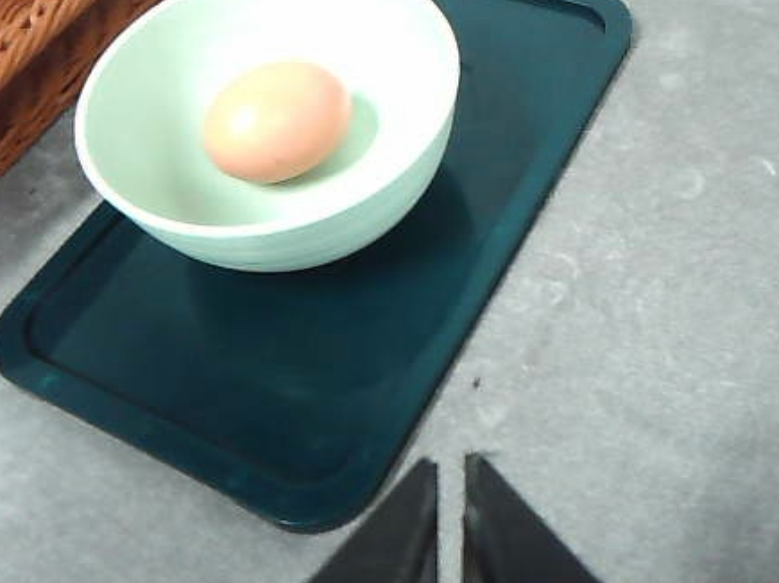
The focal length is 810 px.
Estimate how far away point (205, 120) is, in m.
0.312
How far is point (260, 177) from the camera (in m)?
0.302
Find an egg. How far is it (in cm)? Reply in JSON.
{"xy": [276, 122], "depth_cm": 29.4}
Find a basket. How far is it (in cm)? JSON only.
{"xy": [31, 13], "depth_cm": 30.5}
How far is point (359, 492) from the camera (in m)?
0.256
